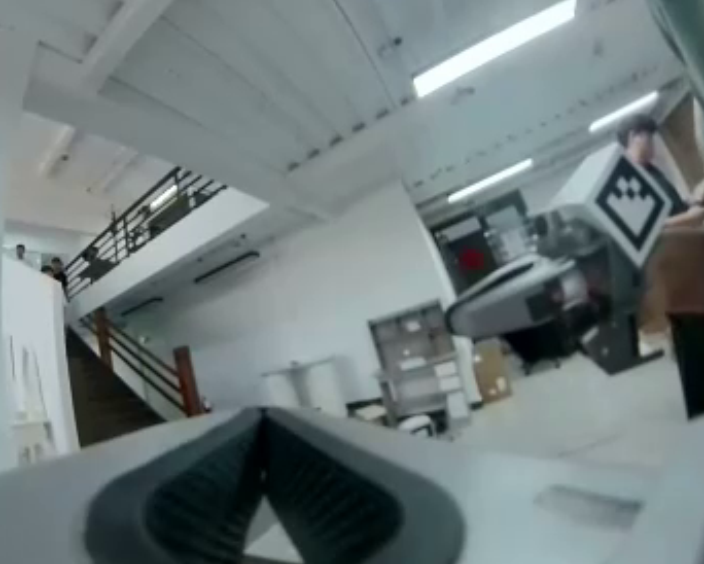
> Which is further into the scene, point (332, 147) or point (64, 188)?
Point (64, 188).
> Is point (453, 363) less than 6 feet out from the lens?
No.
> Distance of point (182, 348) from the lens? Measure in feet.
About 9.7 feet.
> How far does the camera sit from point (493, 215)? Measure in feet.
About 16.6 feet.
> need distance point (332, 147) to point (478, 219)
Measure in feet.
About 10.8 feet.
> Camera distance of point (478, 219)? Measure in feet.
About 16.8 feet.
> How much distance separates the camera from point (44, 143)? Measure in feet.
About 10.5 feet.
